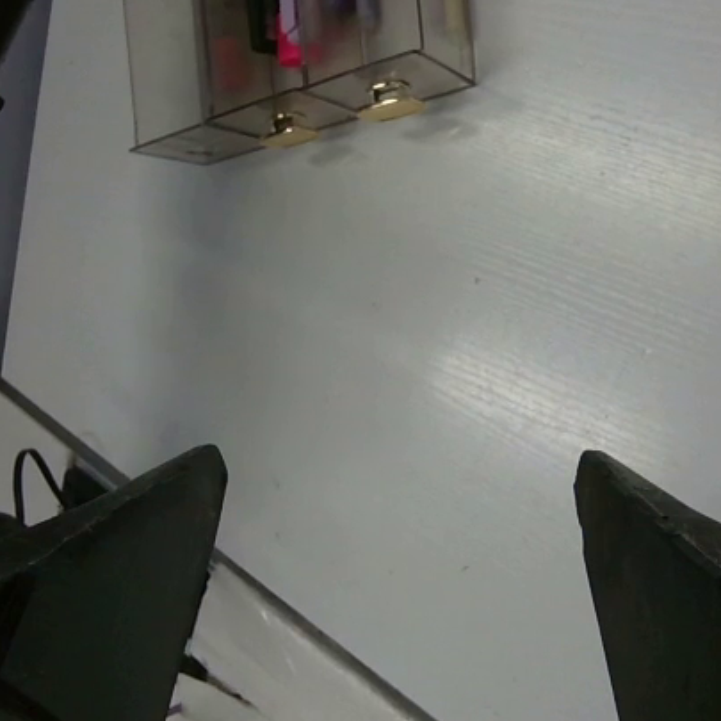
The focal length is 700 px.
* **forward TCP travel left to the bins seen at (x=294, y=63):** 37 centimeters.
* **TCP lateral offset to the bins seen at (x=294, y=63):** Left 8 centimeters.
